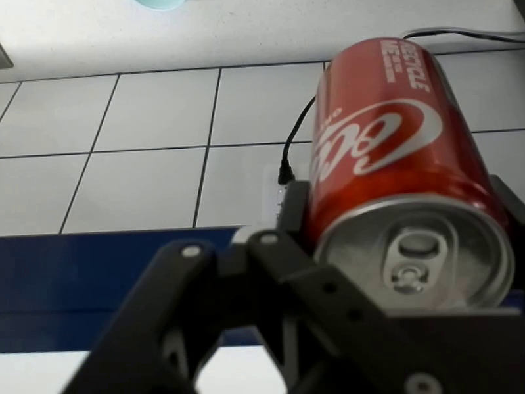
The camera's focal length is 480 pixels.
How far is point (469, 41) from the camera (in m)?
0.884
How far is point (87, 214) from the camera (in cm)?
73.3
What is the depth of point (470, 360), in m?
0.084
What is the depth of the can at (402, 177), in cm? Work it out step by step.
Real size ≈ 5.0 cm
Opposite edges: (310, 195), (482, 163)
Size in the image = √((482 - 310)² + (195 - 163)²) = 175 px
Distance = focal length · real size / size in the image = 480 · 5.0 / 175 = 13.7 cm
